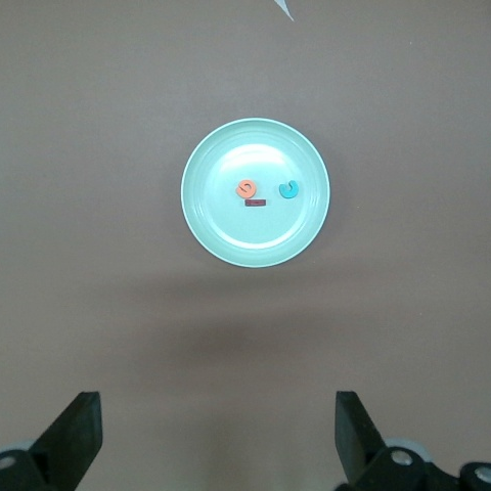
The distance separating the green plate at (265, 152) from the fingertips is 419 mm.
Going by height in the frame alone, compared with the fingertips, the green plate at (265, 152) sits higher.
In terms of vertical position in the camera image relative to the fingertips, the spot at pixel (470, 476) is further down.
